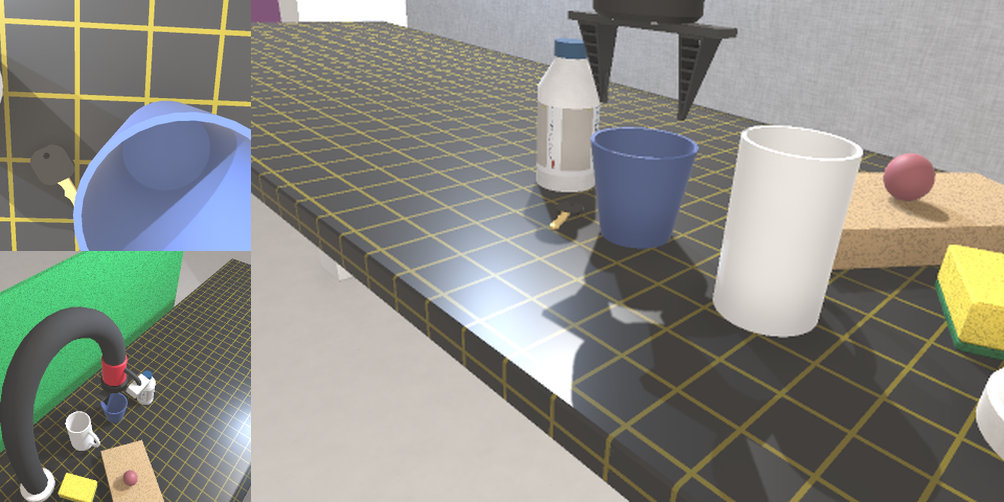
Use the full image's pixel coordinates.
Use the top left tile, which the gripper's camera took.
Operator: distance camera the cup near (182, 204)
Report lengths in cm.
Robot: 18.4 cm
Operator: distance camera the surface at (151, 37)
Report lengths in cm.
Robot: 17.7 cm
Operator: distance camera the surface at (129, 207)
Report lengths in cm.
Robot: 17.3 cm
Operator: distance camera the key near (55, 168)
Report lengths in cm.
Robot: 19.7 cm
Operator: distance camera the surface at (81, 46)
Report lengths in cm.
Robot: 18.0 cm
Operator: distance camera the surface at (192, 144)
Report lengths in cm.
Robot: 19.0 cm
